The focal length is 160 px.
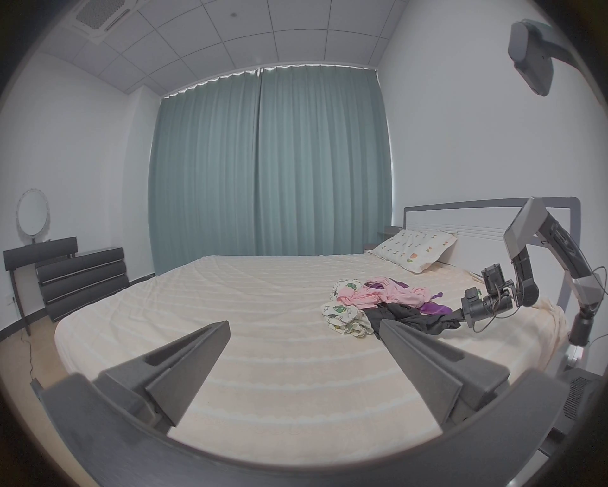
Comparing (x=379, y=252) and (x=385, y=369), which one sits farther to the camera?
(x=379, y=252)

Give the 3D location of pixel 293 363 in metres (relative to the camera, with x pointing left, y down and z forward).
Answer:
(0.023, 0.282, 0.333)

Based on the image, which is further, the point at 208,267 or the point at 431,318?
the point at 208,267

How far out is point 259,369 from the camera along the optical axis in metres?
0.31

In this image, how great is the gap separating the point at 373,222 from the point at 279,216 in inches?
43.89

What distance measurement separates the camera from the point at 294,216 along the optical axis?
5.993 ft

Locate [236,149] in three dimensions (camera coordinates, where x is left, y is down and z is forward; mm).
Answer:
(804, -1130, 1725)

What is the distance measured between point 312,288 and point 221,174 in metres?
1.78

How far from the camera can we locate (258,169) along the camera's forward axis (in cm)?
176.2

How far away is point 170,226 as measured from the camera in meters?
1.89

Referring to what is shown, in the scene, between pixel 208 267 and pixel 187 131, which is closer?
pixel 208 267

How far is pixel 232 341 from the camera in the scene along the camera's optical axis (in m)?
0.40

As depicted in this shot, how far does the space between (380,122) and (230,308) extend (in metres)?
2.39

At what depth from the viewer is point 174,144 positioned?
1706 mm

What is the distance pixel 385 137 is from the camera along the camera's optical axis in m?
1.66

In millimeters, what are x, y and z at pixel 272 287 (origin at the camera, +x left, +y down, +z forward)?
(154, 220, 795)

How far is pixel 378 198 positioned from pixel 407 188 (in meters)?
0.40

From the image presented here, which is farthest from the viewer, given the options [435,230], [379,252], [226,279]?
[379,252]

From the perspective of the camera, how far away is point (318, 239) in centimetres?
186.1

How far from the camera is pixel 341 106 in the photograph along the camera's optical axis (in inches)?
64.07

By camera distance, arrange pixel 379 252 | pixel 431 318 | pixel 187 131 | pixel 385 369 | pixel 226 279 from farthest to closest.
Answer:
pixel 187 131, pixel 379 252, pixel 226 279, pixel 431 318, pixel 385 369

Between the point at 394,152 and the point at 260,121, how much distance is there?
162.4 cm

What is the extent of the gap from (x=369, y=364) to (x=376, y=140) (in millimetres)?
2172
